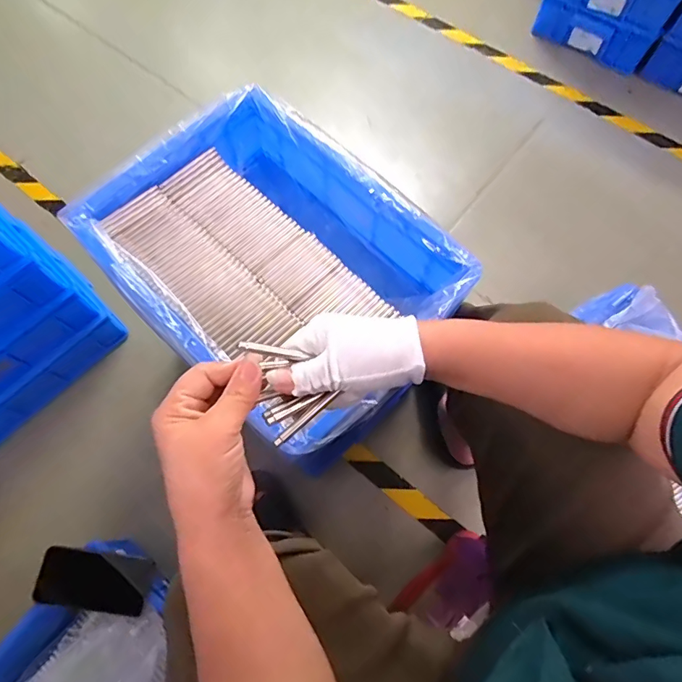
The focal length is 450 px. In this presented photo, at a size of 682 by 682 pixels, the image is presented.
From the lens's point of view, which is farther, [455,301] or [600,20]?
[600,20]

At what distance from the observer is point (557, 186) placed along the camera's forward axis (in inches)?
41.59

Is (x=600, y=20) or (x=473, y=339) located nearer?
(x=473, y=339)

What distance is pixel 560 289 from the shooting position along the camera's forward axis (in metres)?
1.096

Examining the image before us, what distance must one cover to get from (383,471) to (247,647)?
573 mm

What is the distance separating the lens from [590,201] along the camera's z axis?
1.061 m

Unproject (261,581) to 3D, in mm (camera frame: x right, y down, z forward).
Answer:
(-54, 162, 306)

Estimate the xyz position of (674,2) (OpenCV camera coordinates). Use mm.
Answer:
(715, -725, 972)

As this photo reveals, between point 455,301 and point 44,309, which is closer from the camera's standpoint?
point 455,301

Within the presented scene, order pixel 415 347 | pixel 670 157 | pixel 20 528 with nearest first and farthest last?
pixel 415 347 < pixel 20 528 < pixel 670 157

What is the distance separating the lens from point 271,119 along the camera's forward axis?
23.51 inches

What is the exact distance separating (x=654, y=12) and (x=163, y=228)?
3.845 feet

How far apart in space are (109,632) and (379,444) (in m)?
0.502

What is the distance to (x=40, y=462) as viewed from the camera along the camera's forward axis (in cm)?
84.5

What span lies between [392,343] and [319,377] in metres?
0.058

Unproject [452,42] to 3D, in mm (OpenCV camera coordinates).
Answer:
(282, -758, 1151)

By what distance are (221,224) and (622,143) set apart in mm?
1008

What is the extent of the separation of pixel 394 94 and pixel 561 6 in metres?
0.480

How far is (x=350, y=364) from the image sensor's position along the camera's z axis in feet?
1.052

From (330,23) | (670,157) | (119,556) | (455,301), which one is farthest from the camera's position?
(330,23)

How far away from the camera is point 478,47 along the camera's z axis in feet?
3.786

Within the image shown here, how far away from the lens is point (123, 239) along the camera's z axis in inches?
21.40

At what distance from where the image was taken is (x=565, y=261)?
1.079 metres
